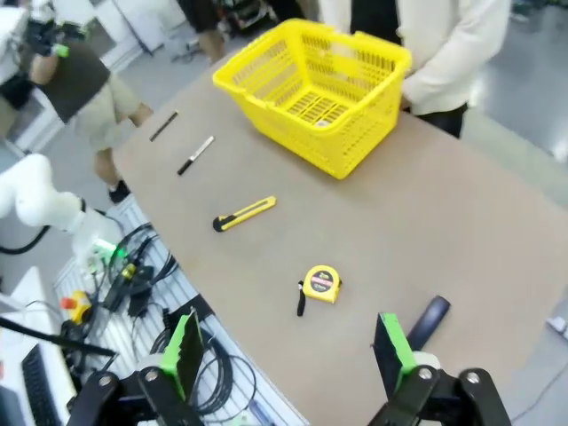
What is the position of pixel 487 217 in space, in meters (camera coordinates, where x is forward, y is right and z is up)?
(0.509, 0.372, 0.005)

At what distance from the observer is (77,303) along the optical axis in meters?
0.81

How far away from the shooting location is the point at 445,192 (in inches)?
21.99

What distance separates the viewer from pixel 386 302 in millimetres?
504

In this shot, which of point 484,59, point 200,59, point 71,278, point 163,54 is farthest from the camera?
point 163,54

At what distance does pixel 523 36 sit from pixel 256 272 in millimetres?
3013

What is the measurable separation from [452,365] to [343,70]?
24.63 inches

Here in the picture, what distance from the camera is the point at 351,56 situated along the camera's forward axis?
0.61m

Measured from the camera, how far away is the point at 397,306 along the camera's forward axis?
495 mm

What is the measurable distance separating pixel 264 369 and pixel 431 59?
2.270ft

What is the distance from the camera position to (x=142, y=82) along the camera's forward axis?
3.11m

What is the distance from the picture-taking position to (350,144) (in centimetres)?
54.8

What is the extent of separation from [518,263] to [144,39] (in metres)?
4.40

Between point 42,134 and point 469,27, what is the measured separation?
4463 mm

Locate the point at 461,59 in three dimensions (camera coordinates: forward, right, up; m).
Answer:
(0.521, 0.357, 0.323)

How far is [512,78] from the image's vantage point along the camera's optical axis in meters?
1.73

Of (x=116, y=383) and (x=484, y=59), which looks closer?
(x=116, y=383)

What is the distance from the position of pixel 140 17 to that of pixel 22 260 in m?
3.12

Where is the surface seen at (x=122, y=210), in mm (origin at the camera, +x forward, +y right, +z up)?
(1022, -560, 34)

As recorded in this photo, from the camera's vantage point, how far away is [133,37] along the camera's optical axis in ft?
11.19

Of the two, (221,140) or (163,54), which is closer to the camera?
(221,140)

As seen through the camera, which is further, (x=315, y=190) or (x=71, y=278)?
(x=71, y=278)

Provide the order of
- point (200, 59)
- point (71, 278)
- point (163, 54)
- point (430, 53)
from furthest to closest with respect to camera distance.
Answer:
point (163, 54) → point (200, 59) → point (71, 278) → point (430, 53)
